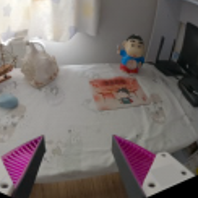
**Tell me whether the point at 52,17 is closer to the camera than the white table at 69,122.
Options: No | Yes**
No

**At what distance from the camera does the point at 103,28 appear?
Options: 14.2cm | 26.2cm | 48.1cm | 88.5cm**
88.5cm

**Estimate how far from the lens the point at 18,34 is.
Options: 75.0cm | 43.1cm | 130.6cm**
75.0cm

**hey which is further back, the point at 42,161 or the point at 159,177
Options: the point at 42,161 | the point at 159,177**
the point at 42,161

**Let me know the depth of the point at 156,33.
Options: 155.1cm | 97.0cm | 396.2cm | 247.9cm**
97.0cm

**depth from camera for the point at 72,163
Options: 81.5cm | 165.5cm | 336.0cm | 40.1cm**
40.1cm

